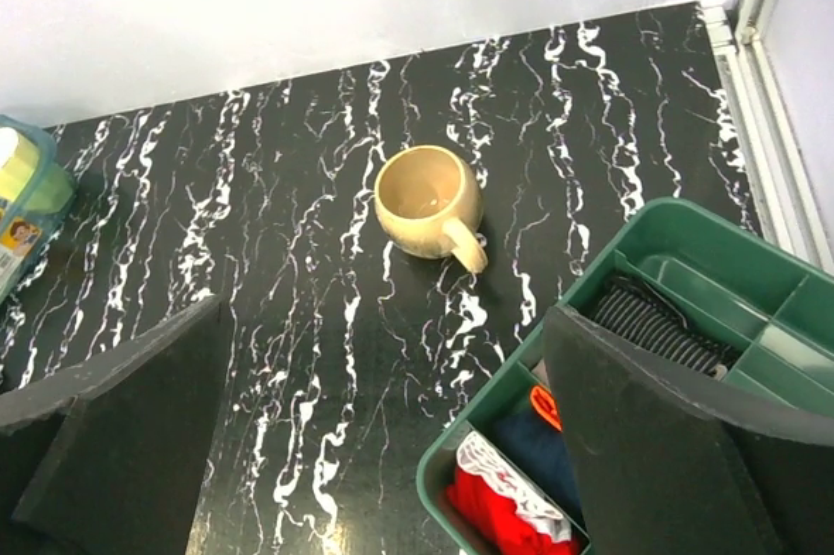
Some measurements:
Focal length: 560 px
<question>Sideways, where's the cloth @ x=505, y=507 compared to the fingertips, in metres?</question>
<answer>0.086 to the right</answer>
<question>To get my fingers lined up with the teal plastic tub @ x=747, y=294, which way and how far do I move sideways, in metres?</question>
<answer>0.293 to the right</answer>
<question>Let me know the depth of the cloth @ x=505, y=507. In metres, please. Digits only.</question>
<answer>0.394</answer>
<question>How far ahead of your fingertips is the teal plastic tub @ x=747, y=294, counting only the way the gripper faces, in metres? Digits only.</question>
<answer>0.172</answer>
